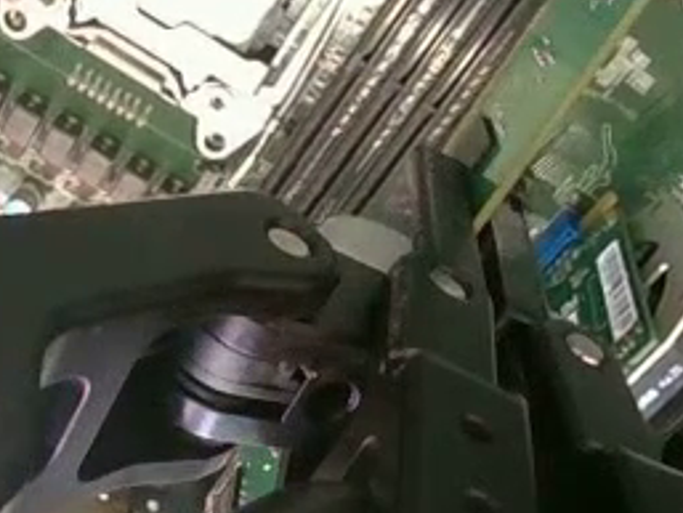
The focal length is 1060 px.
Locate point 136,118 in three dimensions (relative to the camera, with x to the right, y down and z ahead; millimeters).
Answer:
(-51, -35, 269)

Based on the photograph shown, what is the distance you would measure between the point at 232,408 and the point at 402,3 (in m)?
0.153

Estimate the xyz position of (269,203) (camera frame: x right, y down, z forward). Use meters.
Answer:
(-0.008, -0.006, 0.125)

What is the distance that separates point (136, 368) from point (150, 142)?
16.8 cm

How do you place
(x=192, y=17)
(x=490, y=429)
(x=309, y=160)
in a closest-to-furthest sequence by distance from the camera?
(x=490, y=429) → (x=192, y=17) → (x=309, y=160)

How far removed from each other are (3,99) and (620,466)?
0.685ft

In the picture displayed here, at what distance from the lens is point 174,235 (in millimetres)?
109

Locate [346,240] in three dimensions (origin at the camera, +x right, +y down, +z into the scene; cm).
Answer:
(0.1, -0.2, 13.5)

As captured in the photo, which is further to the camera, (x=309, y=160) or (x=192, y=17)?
(x=309, y=160)

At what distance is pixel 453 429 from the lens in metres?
0.094

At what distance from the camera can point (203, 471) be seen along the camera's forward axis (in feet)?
0.374

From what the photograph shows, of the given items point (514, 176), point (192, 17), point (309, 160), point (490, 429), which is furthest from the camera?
point (309, 160)

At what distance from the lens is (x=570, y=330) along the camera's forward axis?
137 millimetres

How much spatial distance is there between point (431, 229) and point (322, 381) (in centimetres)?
3.2

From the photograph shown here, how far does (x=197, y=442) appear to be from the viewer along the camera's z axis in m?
0.112

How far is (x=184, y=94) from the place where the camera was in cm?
25.9

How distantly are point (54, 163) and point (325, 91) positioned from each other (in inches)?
2.87

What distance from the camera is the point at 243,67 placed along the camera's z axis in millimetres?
252

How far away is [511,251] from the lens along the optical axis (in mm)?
152

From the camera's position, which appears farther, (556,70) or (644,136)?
(644,136)

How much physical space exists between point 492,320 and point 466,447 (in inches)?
1.48

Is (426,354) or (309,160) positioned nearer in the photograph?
(426,354)

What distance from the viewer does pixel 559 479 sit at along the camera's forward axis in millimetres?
111
